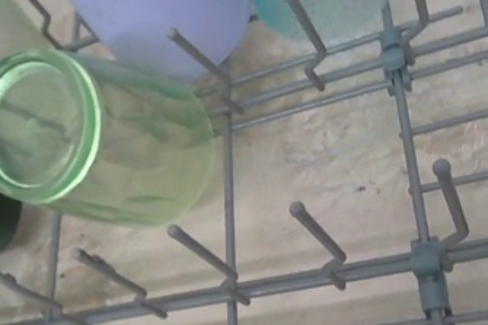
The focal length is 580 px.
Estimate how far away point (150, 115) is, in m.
0.251
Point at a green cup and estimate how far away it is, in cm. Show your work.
Location: (101, 140)
Edges: (77, 214), (109, 62)
Span in the image = √((109 - 77)² + (214 - 62)²) = 155 px
True span ≈ 6.6 cm
Depth = focal length × true span / span in the image = 580 × 6.6 / 155 = 24.7 cm
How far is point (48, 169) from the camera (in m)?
0.229
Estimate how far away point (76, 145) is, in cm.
22.2
